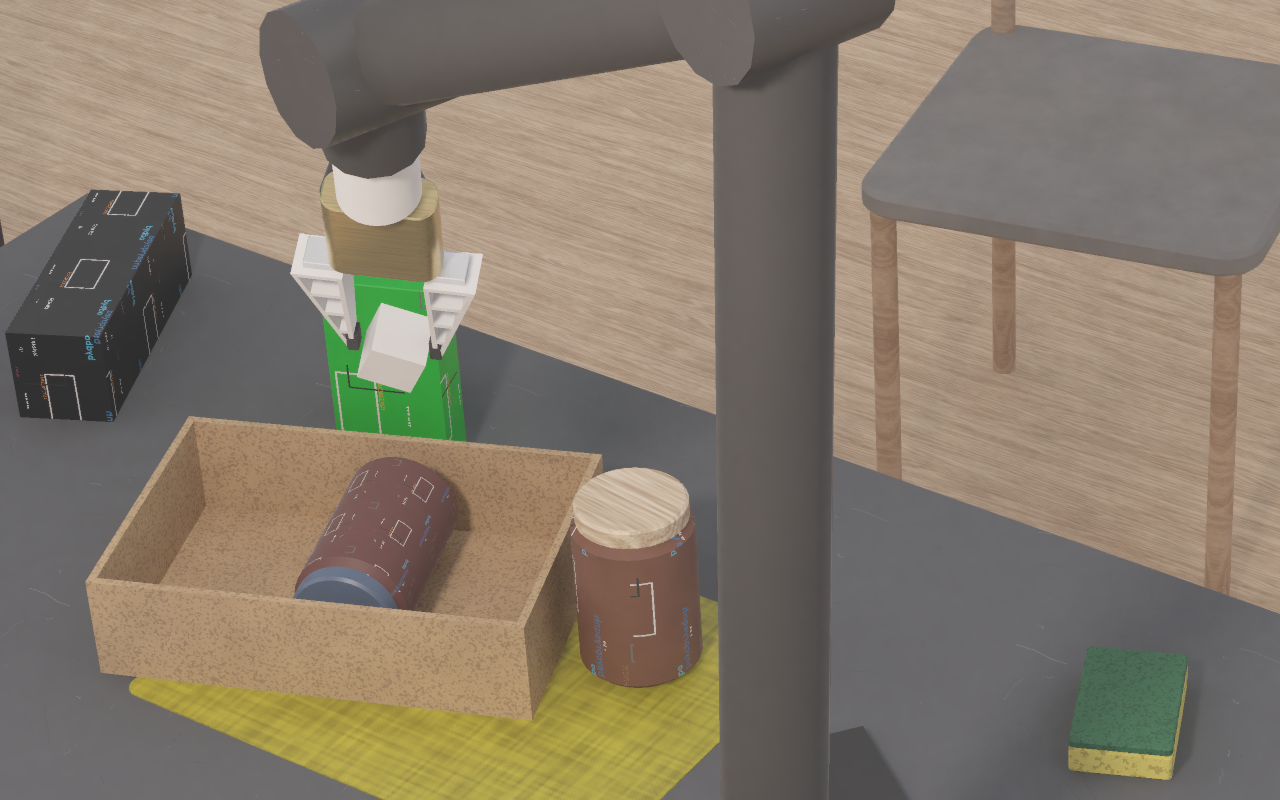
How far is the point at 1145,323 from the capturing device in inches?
176.23

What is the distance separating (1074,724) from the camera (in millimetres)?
2295

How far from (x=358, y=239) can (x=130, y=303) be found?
2.399 ft

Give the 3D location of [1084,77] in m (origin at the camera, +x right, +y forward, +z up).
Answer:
(0.494, 4.051, 0.358)

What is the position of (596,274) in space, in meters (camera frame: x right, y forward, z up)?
(-0.055, 4.648, 0.160)

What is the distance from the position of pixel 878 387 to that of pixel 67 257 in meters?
1.430

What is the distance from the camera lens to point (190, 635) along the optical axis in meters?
2.402

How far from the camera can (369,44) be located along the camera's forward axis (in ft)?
6.081

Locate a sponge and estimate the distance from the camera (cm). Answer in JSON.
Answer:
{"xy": [1128, 713], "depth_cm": 230.1}

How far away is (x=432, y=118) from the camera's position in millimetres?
5020

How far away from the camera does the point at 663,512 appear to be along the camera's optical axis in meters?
2.337

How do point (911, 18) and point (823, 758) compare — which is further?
point (911, 18)

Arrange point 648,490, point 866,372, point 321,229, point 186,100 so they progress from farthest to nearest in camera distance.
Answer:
point 186,100
point 321,229
point 866,372
point 648,490

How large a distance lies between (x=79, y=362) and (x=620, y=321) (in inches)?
75.47

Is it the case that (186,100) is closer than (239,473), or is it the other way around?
(239,473)

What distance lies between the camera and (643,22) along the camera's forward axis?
169.5 centimetres

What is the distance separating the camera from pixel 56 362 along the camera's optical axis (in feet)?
8.783

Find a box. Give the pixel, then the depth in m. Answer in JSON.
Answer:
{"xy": [99, 306], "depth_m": 2.692}

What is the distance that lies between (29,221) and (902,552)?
2.564m
